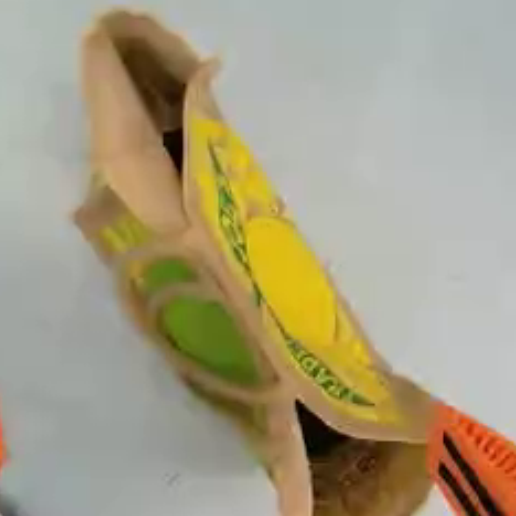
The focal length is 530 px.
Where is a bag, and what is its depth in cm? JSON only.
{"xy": [223, 283], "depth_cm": 40.6}
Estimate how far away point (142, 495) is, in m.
0.727
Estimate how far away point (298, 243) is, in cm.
64.5
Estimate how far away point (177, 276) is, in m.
0.476
